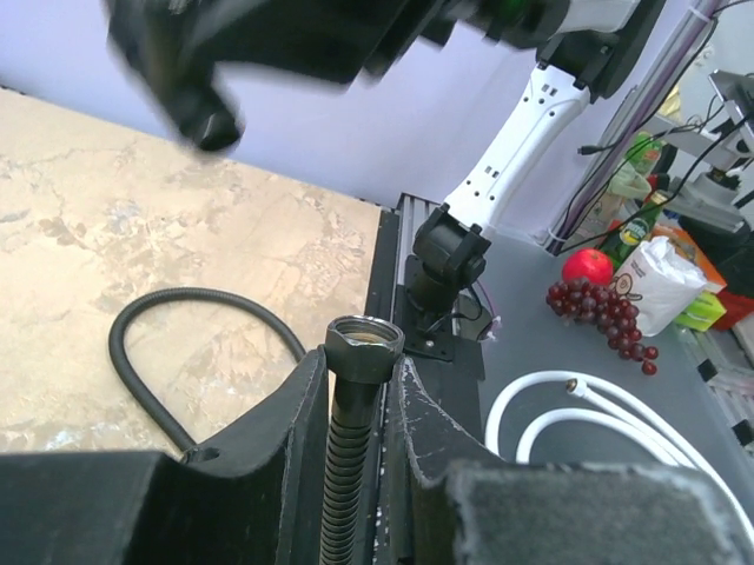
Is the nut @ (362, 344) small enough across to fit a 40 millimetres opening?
Yes.
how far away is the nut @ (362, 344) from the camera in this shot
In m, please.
Approximately 0.132 metres.
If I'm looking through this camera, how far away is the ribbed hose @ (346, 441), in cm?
Approximately 14.4 centimetres.
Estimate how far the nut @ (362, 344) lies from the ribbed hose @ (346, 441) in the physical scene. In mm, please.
Approximately 35 millimetres.
